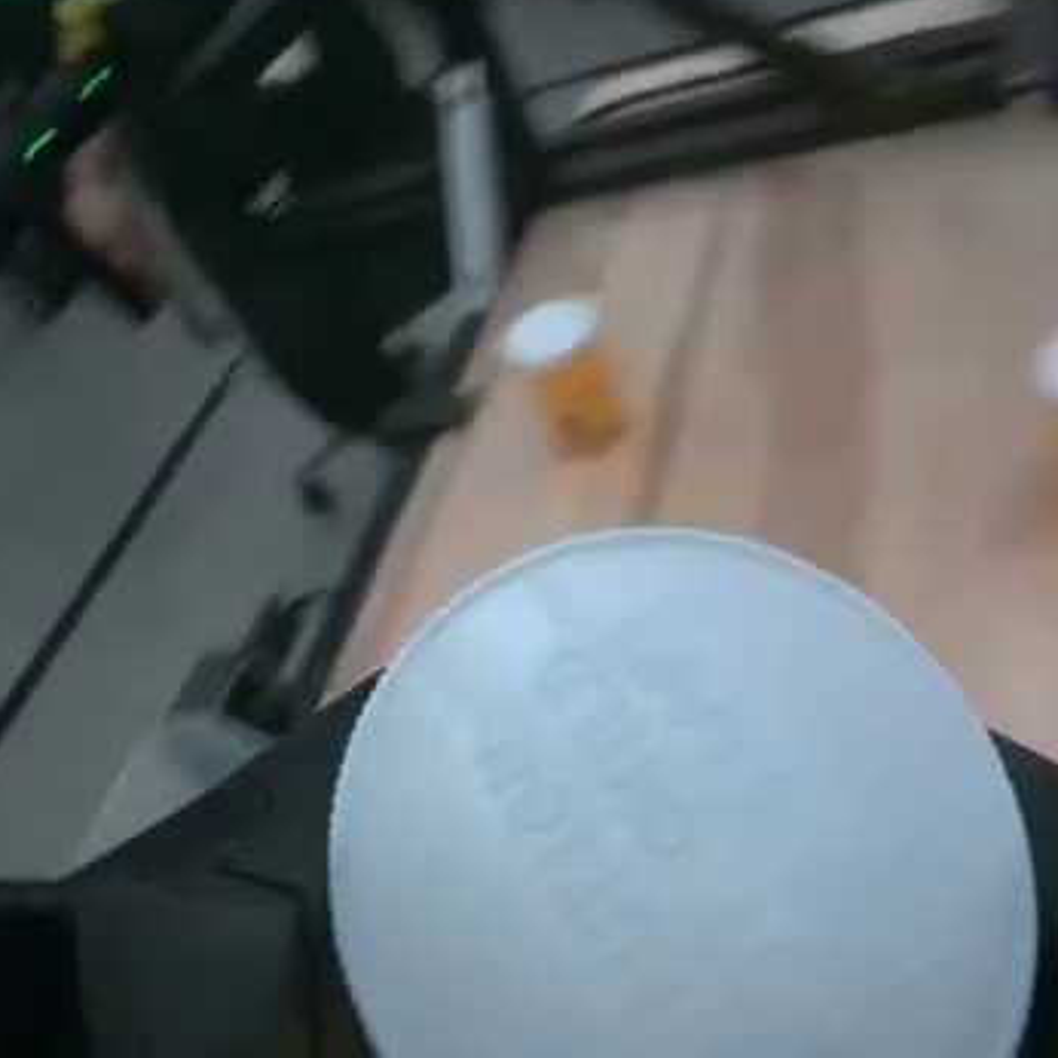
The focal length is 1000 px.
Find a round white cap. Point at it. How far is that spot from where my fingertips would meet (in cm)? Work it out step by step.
Where the fingertips would meet: pixel (623, 685), depth ~ 10.9 cm
Round white cap: pixel (683, 857), depth ~ 6.3 cm
Ahead = object depth - fingertip depth = 6.3 - 10.9 = -4.6 cm
Right of the fingertips ~ -0.1 cm
Down from the fingertips ~ 0.3 cm
Total distance = sqrt(ahead**2 + right**2 + down**2) = sqrt((-4.6)**2 + (-0.1)**2 + 0.3**2) = 4.6 cm
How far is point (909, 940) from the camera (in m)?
0.061
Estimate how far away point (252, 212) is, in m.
0.783
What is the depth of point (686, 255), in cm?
58.1
